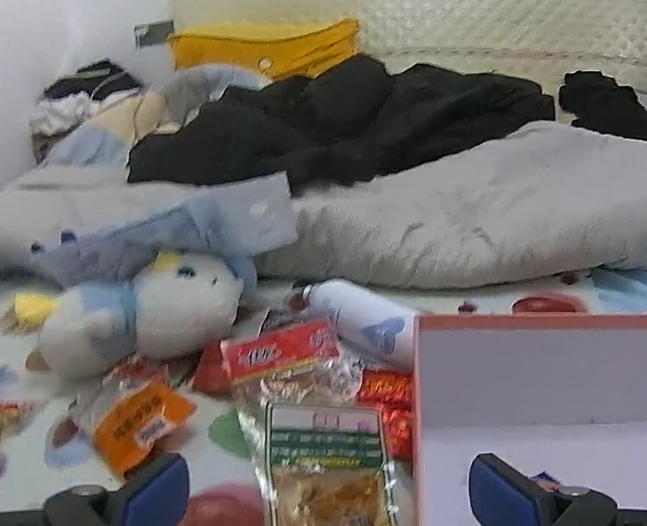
Q1. Is the plush toy near column 145, row 313 or the grey duvet near column 513, row 213 the nearer one?
A1. the plush toy

Q2. What distance separates the orange pack near column 141, row 425 from the camera?
A2. 479 millimetres

Q3. closer one? the green-labelled pack near column 333, row 494 / the white spray can near column 367, row 317
A3. the green-labelled pack

Q4. Estimate the distance between the camera and the red-labelled pack near column 283, row 352.
A4. 530 millimetres

Q5. Estimate the true distance between the red-labelled pack near column 283, row 352 and the orange pack near column 141, row 425.
A5. 149 millimetres

Q6. What is the depth value of the spot at pixel column 569, row 24?
A6. 1741 millimetres

